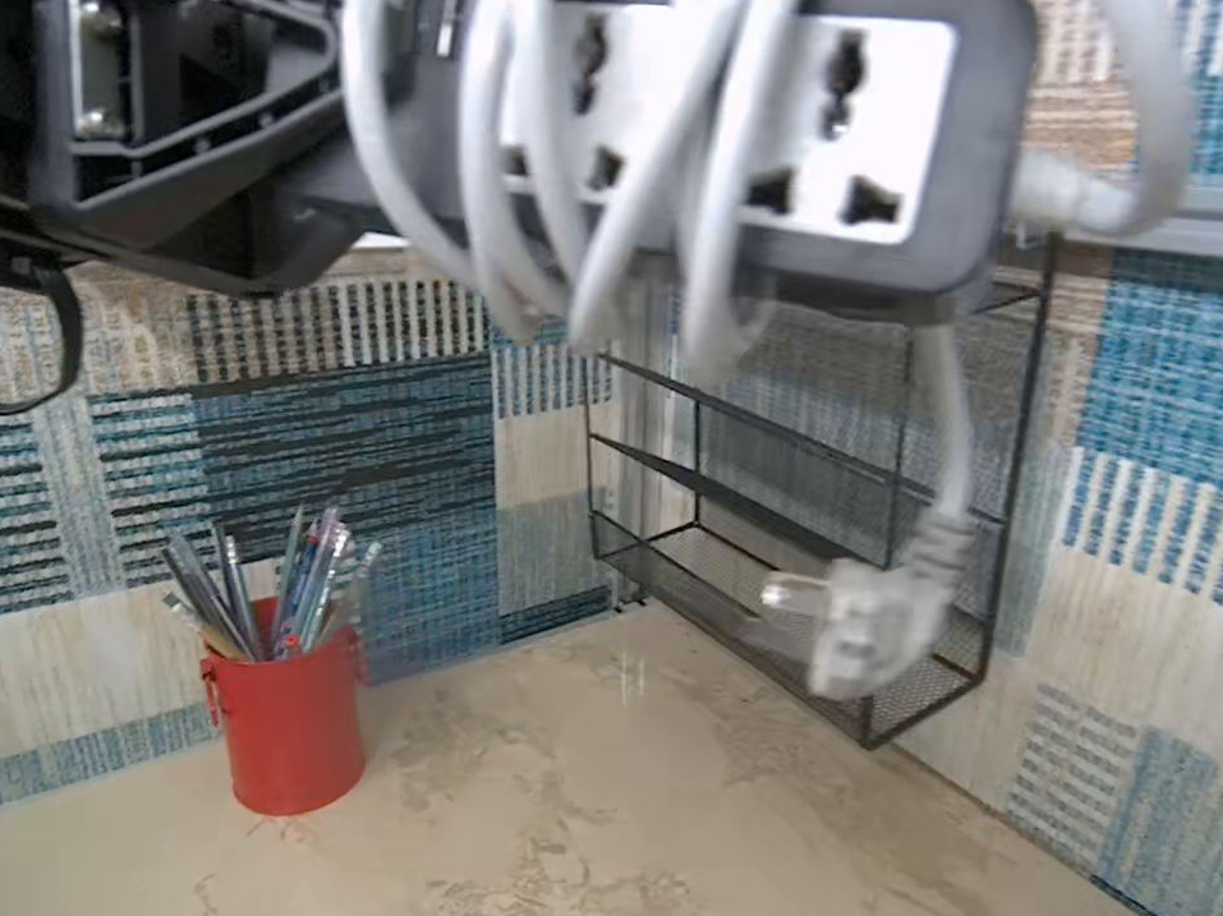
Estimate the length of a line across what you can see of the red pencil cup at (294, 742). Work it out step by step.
True span ≈ 11.0 cm
Edges: (279, 660), (308, 811)
Span in the image = √((308 - 279)² + (811 - 660)²) = 154 px
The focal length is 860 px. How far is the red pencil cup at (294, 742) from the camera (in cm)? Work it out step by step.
Distance from the camera = focal length × true span / span in the image = 860 × 11.0 / 154 = 61.4 cm
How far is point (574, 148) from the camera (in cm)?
17.1
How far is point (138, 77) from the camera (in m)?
0.195
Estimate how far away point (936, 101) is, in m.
0.152
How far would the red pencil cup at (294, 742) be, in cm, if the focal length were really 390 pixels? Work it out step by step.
Distance from the camera = focal length × true span / span in the image = 390 × 11.0 / 154 = 27.9 cm
